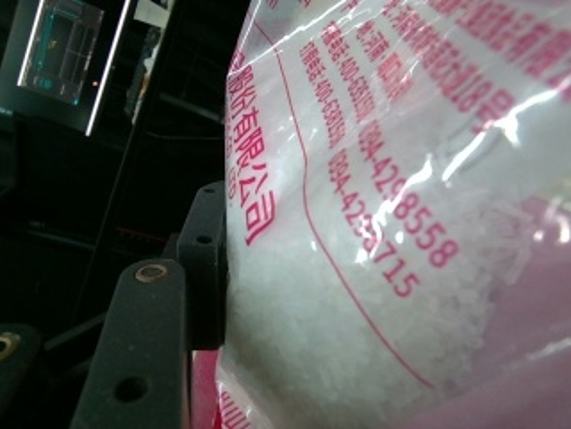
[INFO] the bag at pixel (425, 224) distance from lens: 0.05 metres
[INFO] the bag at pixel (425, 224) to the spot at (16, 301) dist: 1.80 metres
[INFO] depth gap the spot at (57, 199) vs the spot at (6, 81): 0.23 metres
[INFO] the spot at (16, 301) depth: 1.46 metres
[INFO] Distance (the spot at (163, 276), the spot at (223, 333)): 0.02 metres
